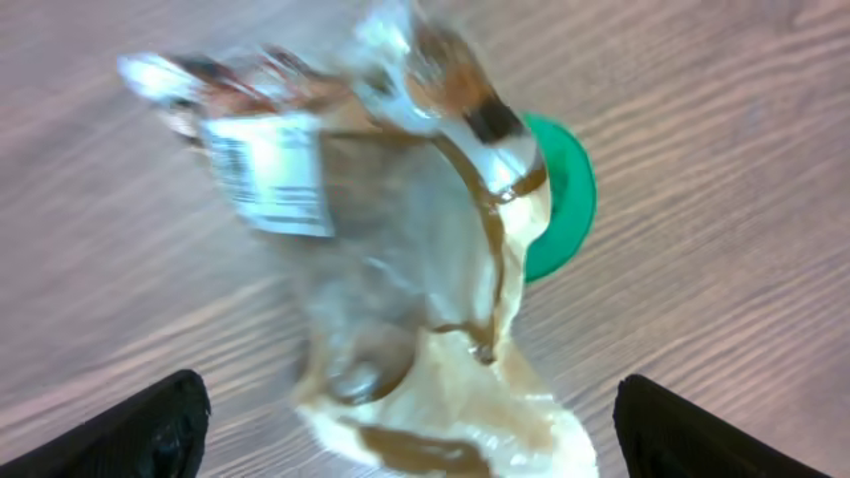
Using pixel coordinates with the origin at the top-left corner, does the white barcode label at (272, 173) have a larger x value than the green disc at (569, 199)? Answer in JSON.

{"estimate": "no"}

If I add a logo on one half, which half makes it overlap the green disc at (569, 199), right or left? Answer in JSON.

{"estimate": "right"}

